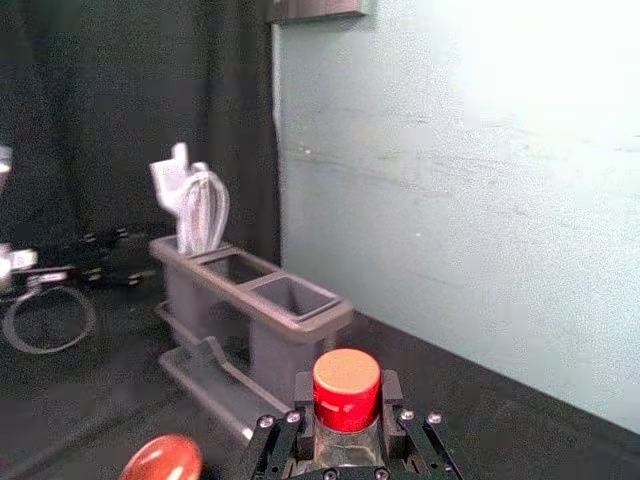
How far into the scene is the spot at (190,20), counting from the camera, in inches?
33.7
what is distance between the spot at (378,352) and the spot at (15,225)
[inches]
30.1
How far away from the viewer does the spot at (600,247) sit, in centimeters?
64.6
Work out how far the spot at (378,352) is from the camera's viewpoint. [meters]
0.530
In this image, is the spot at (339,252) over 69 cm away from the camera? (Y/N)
Y.
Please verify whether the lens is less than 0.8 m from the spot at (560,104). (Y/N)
Y.
